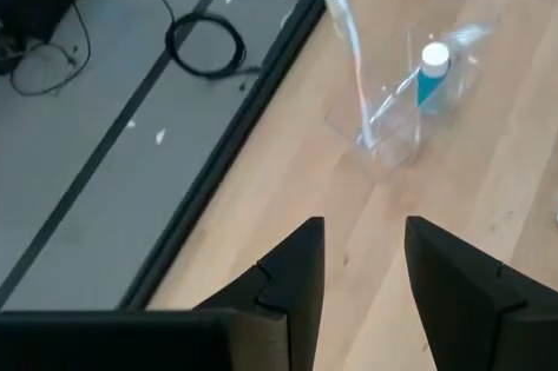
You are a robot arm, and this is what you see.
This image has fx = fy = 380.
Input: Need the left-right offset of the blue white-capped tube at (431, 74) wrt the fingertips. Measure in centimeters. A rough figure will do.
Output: 8 right
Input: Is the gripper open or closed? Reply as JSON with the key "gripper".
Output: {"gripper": "open"}
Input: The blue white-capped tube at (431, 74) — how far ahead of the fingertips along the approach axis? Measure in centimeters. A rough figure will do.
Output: 24
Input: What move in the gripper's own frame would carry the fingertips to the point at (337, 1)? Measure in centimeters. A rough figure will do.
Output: 0 left; 7 up; 24 forward
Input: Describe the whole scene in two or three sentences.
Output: A light wooden surface with a black edge fills the right side of the view, and a clear plastic item lies on it with a blue, white-capped container. To the left is a grey floor with a dark stripe, black cables and a few pale specks. The two black fingers of a gripper reach in from the bottom.
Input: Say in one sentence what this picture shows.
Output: A black two-fingered gripper is over a light wooden surface, with a clear plastic item and a small blue container with a white cap ahead of it.
